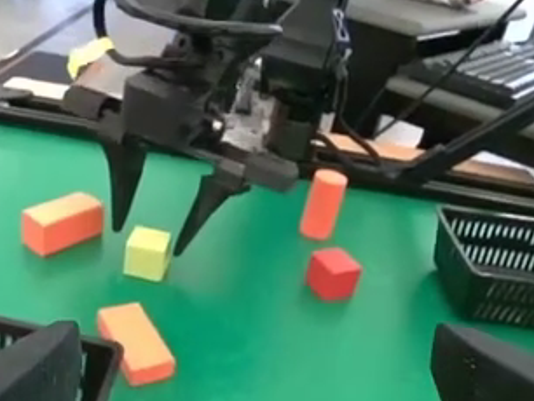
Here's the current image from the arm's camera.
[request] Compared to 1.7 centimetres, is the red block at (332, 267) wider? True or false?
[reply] true
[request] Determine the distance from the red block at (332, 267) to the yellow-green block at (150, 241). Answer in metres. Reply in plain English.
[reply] The vector from the red block at (332, 267) to the yellow-green block at (150, 241) has a length of 0.144 metres.
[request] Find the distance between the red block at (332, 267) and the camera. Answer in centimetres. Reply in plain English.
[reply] The depth of the red block at (332, 267) is 44.5 centimetres.
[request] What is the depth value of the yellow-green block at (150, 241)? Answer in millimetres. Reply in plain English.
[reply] Looking through the camera, the yellow-green block at (150, 241) is about 438 millimetres away.
